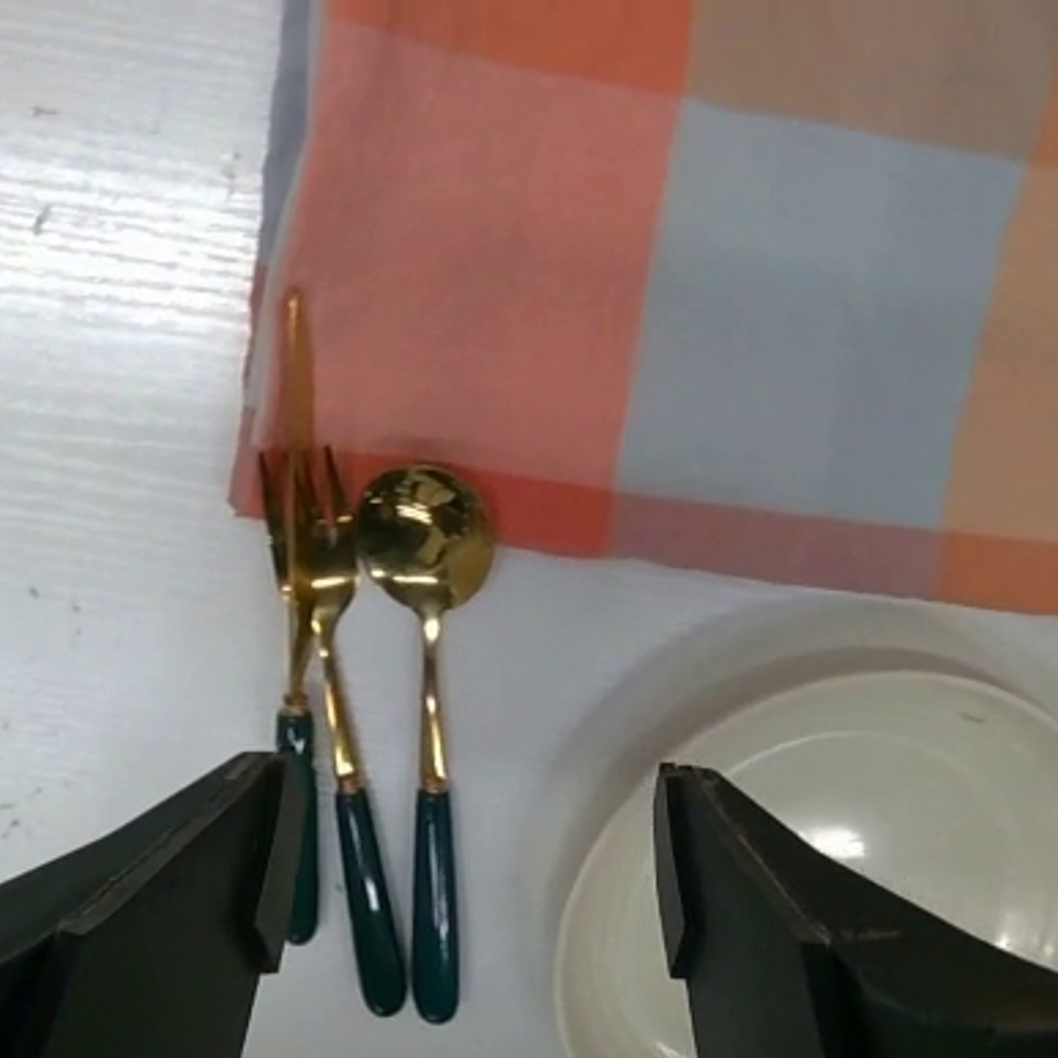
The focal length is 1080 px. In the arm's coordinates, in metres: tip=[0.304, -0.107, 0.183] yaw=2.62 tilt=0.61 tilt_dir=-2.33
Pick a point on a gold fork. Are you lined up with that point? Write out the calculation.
Gold fork: pixel (323, 507)
Where the gripper would land if lowered straight down: (404, 567)
Offset right in the picture: about -0.021 m
Offset up in the picture: about 0.015 m
Picture right, in the arm's axes = (cos(yaw), sin(yaw)) = (cos(2.62), sin(2.62)) = (-0.867, 0.498)
Picture up, in the arm's axes = (-sin(yaw), cos(yaw)) = (-0.498, -0.867)
Move = offset right * picture right + offset up * picture up = -0.021 * (-0.867, 0.498) + 0.015 * (-0.498, -0.867) = (0.011, -0.023) m
New position = tip + move = (0.304, -0.107) + (0.011, -0.023) = (0.315, -0.130) m
Distance to move = sqrt(0.011^2 + (-0.023)^2) = 0.025 m
Lined up (within 0.02 m)? 0.025 >= 0.02, so no
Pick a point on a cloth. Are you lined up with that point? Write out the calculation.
Cloth: pixel (985, 302)
Where the gripper would land if lowered straight down: (404, 567)
Offset right in the picture: about 0.169 m
Offset up in the picture: about 0.072 m
Picture right, in the arm's axes = (cos(yaw), sin(yaw)) = (cos(2.62), sin(2.62)) = (-0.867, 0.498)
Picture up, in the arm's axes = (-sin(yaw), cos(yaw)) = (-0.498, -0.867)
Move = offset right * picture right + offset up * picture up = 0.169 * (-0.867, 0.498) + 0.072 * (-0.498, -0.867) = (-0.182, 0.022) m
New position = tip + move = (0.304, -0.107) + (-0.182, 0.022) = (0.122, -0.085) m
Distance to move = sqrt((-0.182)^2 + 0.022^2) = 0.183 m
Lined up (within 0.02 m)? 0.183 >= 0.02, so no
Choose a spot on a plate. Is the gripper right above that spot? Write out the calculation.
Plate: pixel (930, 780)
Where the gripper would land if lowered straight down: (404, 567)
Offset right in the picture: about 0.175 m
Offset up in the picture: about -0.080 m
Picture right, in the arm's axes = (cos(yaw), sin(yaw)) = (cos(2.62), sin(2.62)) = (-0.867, 0.498)
Picture up, in the arm's axes = (-sin(yaw), cos(yaw)) = (-0.498, -0.867)
Move = offset right * picture right + offset up * picture up = 0.175 * (-0.867, 0.498) + (-0.080) * (-0.498, -0.867) = (-0.112, 0.157) m
New position = tip + move = (0.304, -0.107) + (-0.112, 0.157) = (0.192, 0.050) m
Distance to move = sqrt((-0.112)^2 + 0.157^2) = 0.193 m
Lined up (within 0.02 m)? 0.193 >= 0.02, so no
